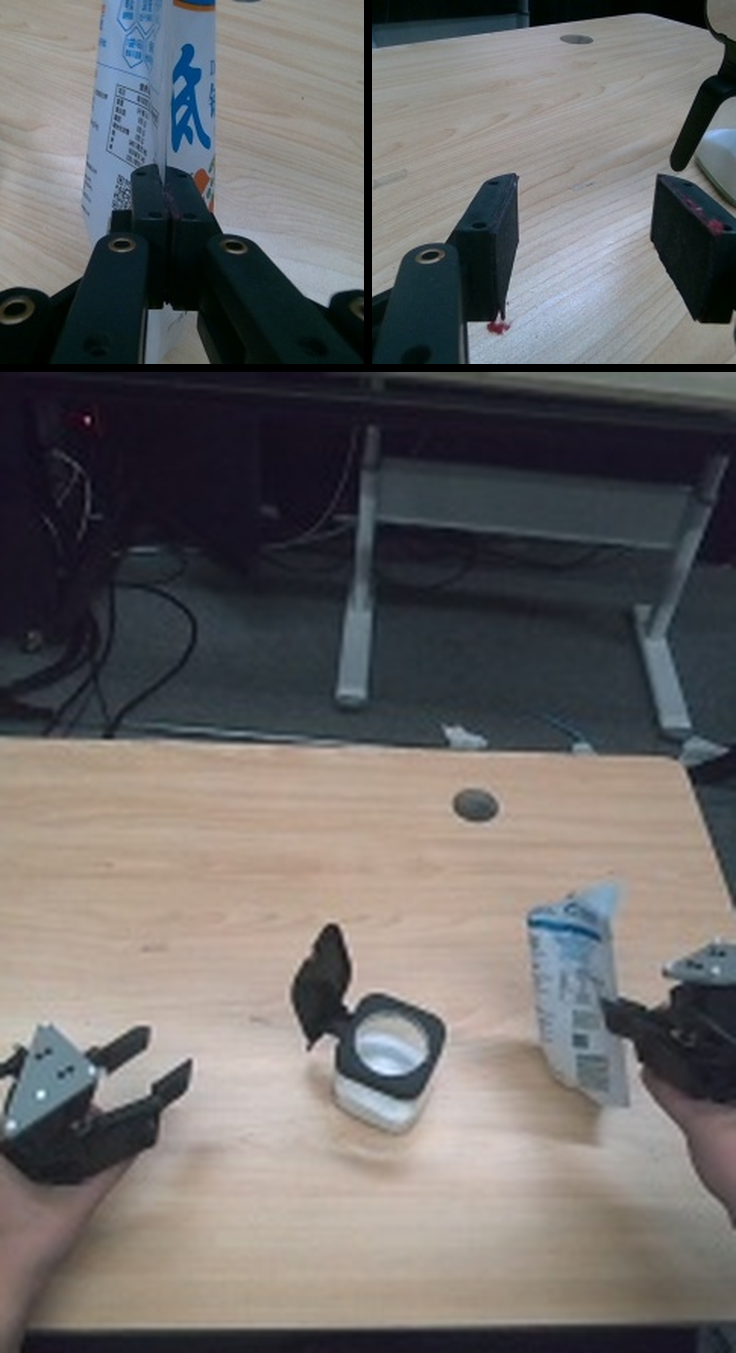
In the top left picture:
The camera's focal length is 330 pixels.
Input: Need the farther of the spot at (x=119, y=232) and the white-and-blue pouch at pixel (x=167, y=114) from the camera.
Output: the white-and-blue pouch at pixel (x=167, y=114)
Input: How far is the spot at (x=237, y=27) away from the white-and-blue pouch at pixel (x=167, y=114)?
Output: 24.7 cm
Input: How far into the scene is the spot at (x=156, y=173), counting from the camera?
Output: 11.1 cm
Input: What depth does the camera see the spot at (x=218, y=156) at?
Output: 24.5 cm
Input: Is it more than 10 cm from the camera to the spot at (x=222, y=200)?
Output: yes
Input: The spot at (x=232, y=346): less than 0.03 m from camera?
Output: no
